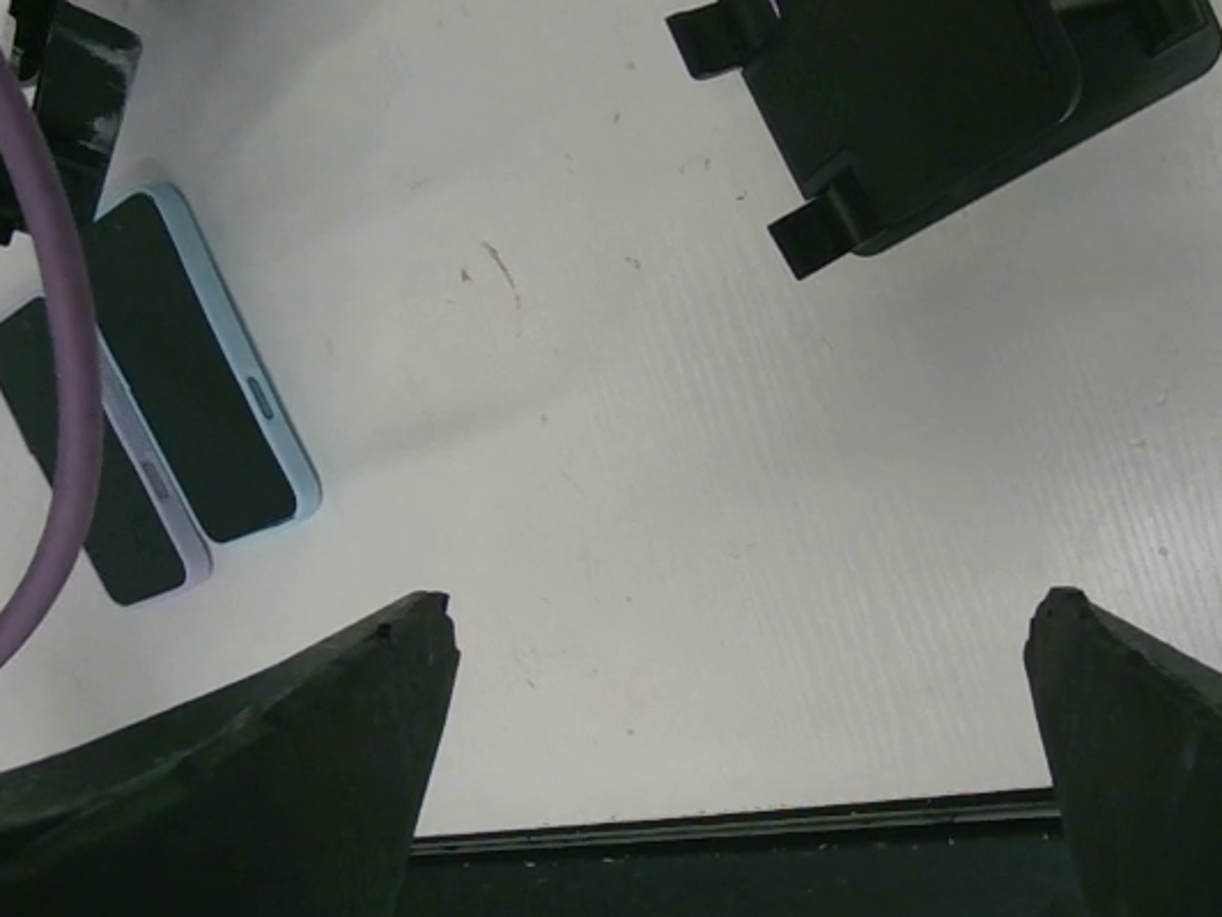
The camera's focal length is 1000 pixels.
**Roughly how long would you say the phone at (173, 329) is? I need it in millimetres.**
End to end, the phone at (173, 329) spans about 148 mm.

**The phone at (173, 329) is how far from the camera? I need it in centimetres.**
The camera is separated from the phone at (173, 329) by 42 cm.

